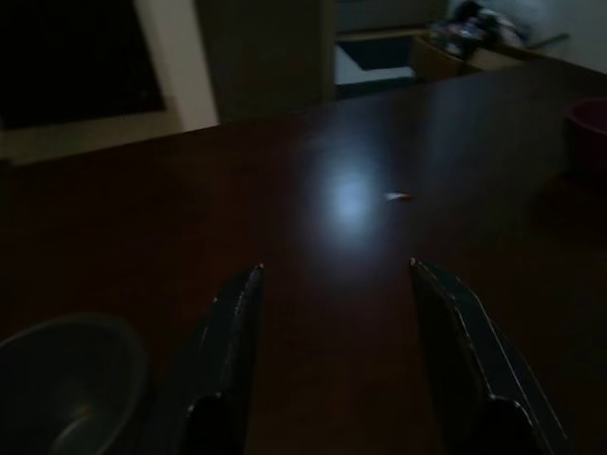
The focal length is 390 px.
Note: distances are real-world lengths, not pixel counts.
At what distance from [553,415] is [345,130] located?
50.1cm

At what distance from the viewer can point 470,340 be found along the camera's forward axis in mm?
73

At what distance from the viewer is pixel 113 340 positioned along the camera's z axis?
8.05 inches

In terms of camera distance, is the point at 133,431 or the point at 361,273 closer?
the point at 133,431

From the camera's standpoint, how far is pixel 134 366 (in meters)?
0.191

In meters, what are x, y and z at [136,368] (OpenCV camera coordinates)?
(-0.084, 0.069, 0.189)

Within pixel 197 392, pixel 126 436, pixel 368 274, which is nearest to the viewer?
pixel 197 392

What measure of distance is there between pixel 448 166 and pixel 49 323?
0.407 m

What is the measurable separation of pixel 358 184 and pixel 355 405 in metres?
0.252

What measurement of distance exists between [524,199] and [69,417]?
0.419m

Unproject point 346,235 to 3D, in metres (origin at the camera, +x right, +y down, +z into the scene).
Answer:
(0.037, 0.008, 0.357)

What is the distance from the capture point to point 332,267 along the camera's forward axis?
0.323 m

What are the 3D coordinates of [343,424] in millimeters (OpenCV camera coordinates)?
(21, 113, 220)

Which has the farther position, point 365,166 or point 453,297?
point 365,166

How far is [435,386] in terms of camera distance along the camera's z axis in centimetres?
8.5

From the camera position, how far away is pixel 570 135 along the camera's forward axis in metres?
0.399

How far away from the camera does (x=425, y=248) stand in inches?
13.26

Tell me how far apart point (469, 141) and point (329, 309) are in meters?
0.332

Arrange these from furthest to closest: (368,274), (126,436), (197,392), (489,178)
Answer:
(489,178) → (368,274) → (126,436) → (197,392)

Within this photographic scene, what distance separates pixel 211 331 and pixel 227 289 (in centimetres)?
1.7

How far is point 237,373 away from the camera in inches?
2.82

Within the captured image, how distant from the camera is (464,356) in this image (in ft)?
0.238

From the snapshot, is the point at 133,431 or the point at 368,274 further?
the point at 368,274
